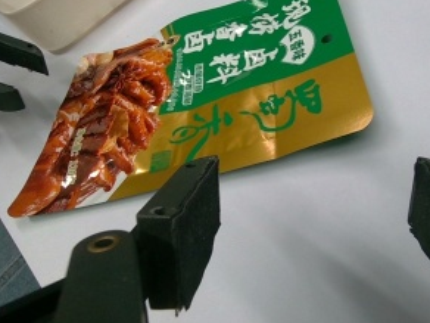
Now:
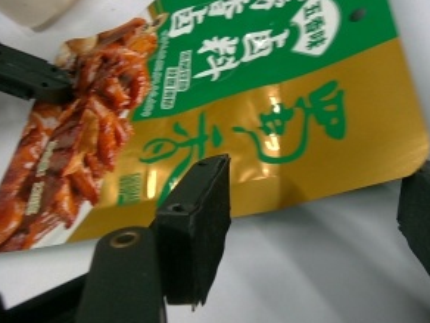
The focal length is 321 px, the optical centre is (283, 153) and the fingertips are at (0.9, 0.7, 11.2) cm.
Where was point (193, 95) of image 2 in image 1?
[207, 94]
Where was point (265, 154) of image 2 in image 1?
[265, 126]
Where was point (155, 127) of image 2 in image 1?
[179, 118]
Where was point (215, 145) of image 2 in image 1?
[227, 124]
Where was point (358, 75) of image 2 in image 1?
[329, 75]
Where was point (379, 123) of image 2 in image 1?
[343, 99]
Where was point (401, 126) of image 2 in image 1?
[355, 103]
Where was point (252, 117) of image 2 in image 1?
[254, 104]
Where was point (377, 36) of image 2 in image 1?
[341, 51]
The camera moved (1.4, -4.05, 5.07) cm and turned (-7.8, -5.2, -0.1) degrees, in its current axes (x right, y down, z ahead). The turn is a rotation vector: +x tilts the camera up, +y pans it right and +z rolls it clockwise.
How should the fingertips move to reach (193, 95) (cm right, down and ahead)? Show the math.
Same point in image 1: (207, 94)
Lens distortion: small
Corrected for the turn = (207, 94) rotated by (7.8, 5.2, 0.1) degrees = (235, 49)
Disparity in y = 49 - 95 = -46 px
Pixels from centre = 49 - 153 = -104 px
Depth = (focal length * move down - pixels from centre * move ahead) / disparity = (321 * (-4.05) - (-104) * 5.07) / (-46) = (-1300.05 - (-527.28)) / (-46) = -772.77 / (-46) = 16.8 cm
Right of the camera = (x - centre x) * depth / focal length = (193 - 283) * 16.8 / 321 = -4.7 cm
Down from the camera = (y - centre y) * depth / focal length = (95 - 153) * 16.8 / 321 = -3.0 cm
Offset = (right, down, depth) - fingertips = (-4.7, -3.0, 16.8) - (0.9, 0.7, 11.2) = (-5.6, -3.7, 5.6) cm
Between the fingers? no
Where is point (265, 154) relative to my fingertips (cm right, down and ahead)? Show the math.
Same point in image 1: (265, 126)
Lens distortion: small
Corrected for the turn = (265, 126) rotated by (7.8, 5.2, 0.1) degrees = (294, 81)
Disparity in y = 81 - 154 = -73 px
Pixels from centre = 81 - 153 = -72 px
Depth = (focal length * move down - pixels from centre * move ahead) / disparity = (321 * (-4.05) - (-72) * 5.07) / (-73) = (-1300.05 - (-365.04)) / (-73) = -935.01 / (-73) = 12.8 cm
Right of the camera = (x - centre x) * depth / focal length = (265 - 283) * 12.8 / 321 = -0.7 cm
Down from the camera = (y - centre y) * depth / focal length = (154 - 153) * 12.8 / 321 = 0.0 cm
Offset = (right, down, depth) - fingertips = (-0.7, 0.0, 12.8) - (0.9, 0.7, 11.2) = (-1.6, -0.7, 1.6) cm
Between the fingers? no
